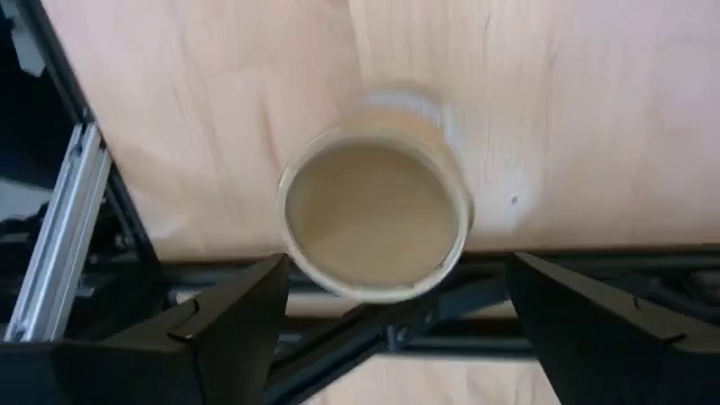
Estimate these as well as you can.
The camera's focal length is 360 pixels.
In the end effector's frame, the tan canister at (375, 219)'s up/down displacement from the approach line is 1.3 centimetres up.
